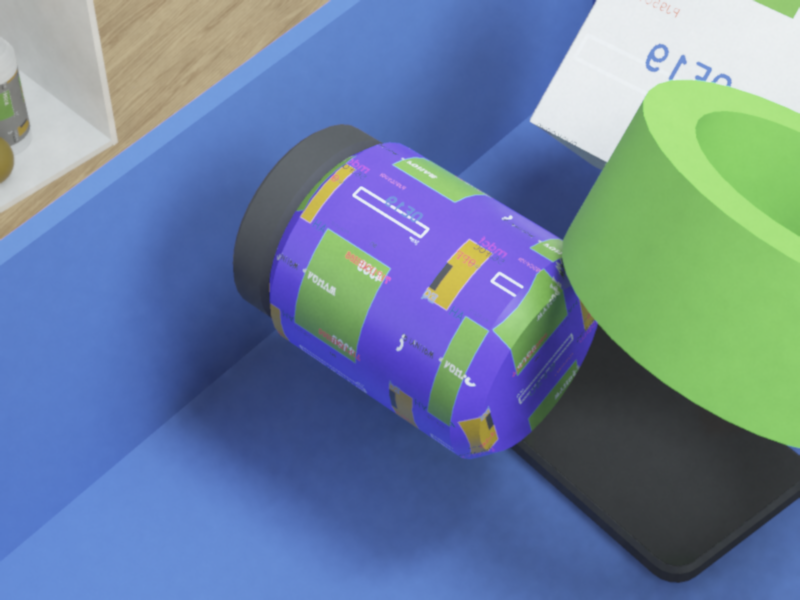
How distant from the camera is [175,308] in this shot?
63.1 cm

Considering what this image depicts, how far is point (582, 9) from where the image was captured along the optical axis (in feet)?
2.49

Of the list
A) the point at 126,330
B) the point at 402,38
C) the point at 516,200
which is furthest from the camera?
the point at 516,200

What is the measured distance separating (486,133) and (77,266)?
219 millimetres

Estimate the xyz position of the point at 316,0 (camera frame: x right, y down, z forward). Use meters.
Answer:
(-0.100, -0.357, 2.258)

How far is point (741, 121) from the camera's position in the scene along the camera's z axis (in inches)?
21.39

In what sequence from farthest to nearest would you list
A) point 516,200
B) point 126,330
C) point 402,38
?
point 516,200 > point 402,38 > point 126,330

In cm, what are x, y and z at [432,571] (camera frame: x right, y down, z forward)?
(1.1, 8.8, 61.4)

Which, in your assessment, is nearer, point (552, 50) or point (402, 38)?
point (402, 38)

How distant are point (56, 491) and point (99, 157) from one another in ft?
4.86

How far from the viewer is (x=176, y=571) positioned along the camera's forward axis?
0.62 meters

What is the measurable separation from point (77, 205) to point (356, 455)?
0.14 metres

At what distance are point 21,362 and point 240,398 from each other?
107mm

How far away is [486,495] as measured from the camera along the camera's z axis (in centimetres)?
63.5

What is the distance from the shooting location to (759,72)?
23.40 inches

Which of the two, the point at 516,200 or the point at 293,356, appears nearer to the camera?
the point at 293,356

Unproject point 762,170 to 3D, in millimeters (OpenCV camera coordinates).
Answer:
(106, -38, 556)

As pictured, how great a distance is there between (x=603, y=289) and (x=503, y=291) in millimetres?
34

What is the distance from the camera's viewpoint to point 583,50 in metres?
0.62

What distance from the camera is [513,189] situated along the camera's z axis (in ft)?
2.42

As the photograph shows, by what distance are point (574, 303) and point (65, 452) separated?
183mm

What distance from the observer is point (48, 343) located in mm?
586
